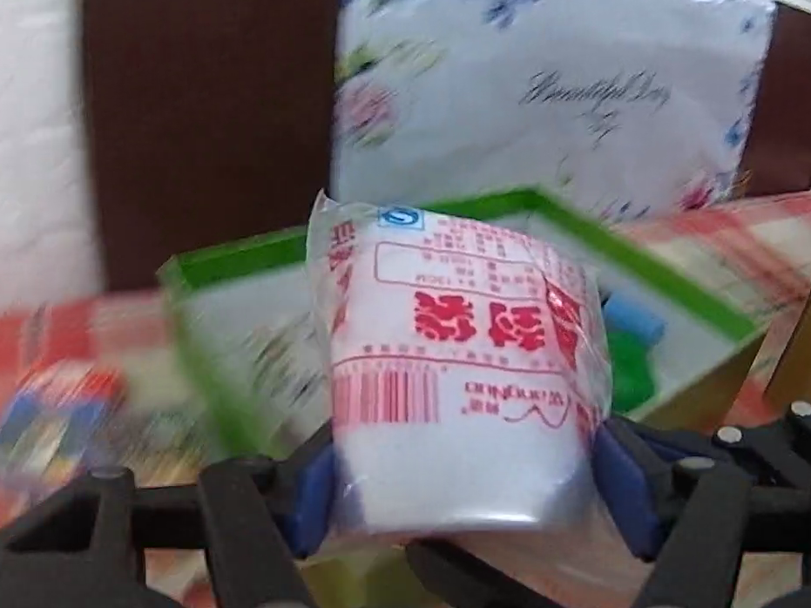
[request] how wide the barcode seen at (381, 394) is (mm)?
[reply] Around 11 mm across.
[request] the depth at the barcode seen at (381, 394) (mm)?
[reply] Estimated at 127 mm.
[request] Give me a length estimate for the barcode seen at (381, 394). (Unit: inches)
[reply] About 0.9 in.
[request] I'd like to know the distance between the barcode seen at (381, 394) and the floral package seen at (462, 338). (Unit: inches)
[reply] Roughly 0.8 in.
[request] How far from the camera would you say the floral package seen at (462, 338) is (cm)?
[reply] About 13.6 cm.
